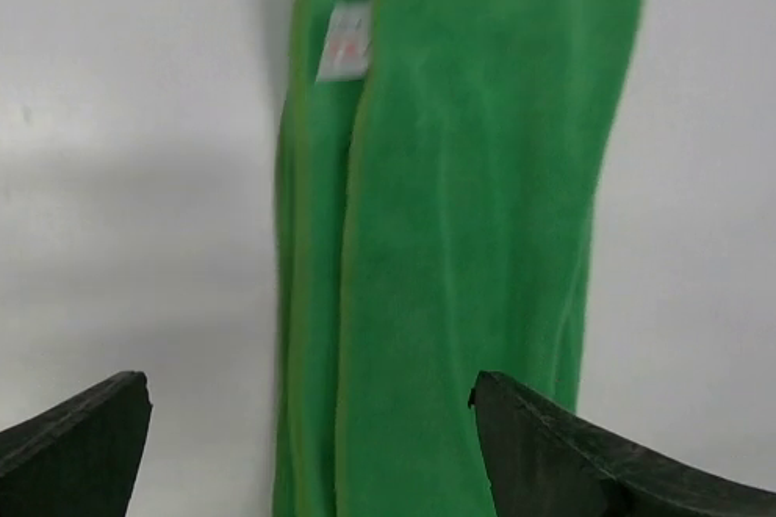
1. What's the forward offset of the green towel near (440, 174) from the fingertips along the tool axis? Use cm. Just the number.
12.7
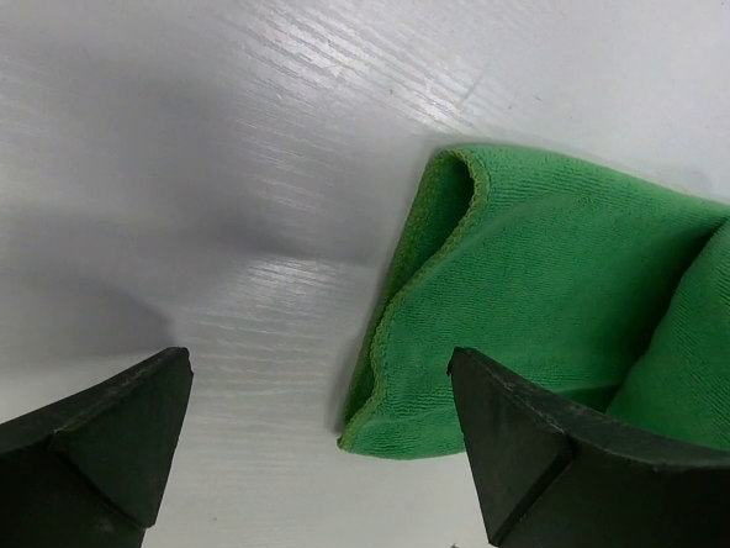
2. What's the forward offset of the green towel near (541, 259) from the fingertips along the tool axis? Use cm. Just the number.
5.1
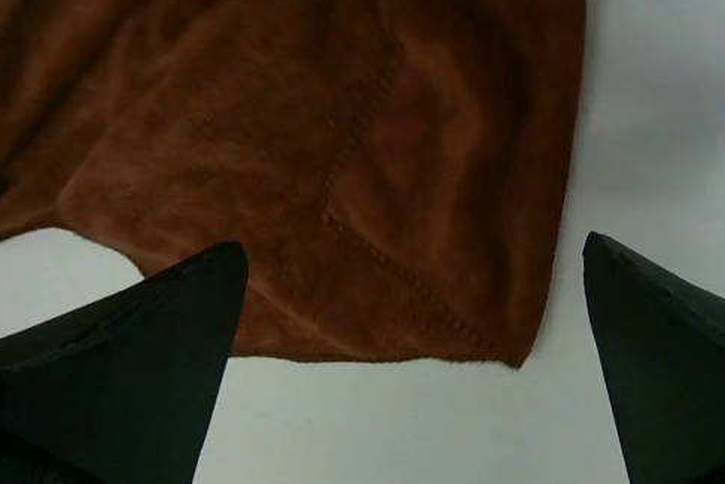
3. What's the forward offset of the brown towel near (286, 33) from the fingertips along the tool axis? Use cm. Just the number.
9.5
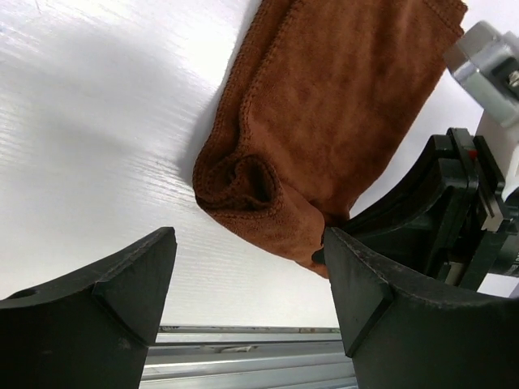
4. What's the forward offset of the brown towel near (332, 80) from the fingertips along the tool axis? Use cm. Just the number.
12.5
